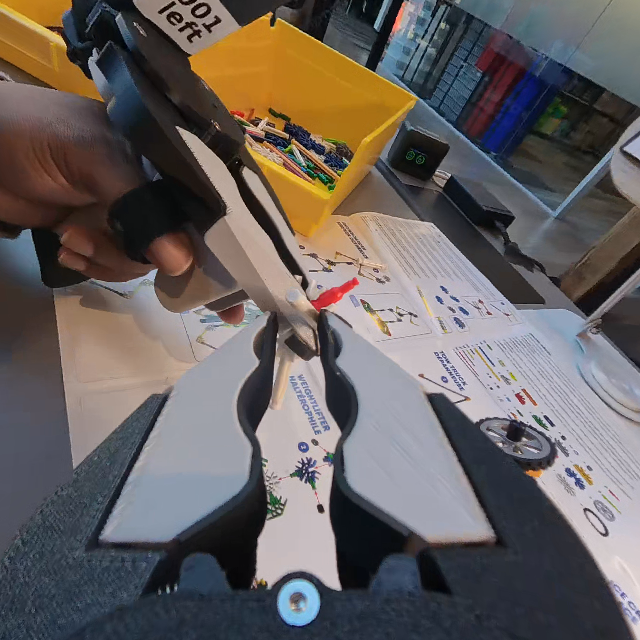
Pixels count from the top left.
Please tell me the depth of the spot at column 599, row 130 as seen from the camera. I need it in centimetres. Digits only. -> 455.1
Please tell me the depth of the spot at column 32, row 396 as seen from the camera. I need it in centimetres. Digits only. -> 17.7
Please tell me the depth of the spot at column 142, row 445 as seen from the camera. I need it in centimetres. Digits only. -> 7.6
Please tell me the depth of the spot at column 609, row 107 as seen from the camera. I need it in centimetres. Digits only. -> 405.2
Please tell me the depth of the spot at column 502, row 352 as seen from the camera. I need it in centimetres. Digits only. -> 37.4
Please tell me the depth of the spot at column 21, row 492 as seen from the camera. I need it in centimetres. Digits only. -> 14.8
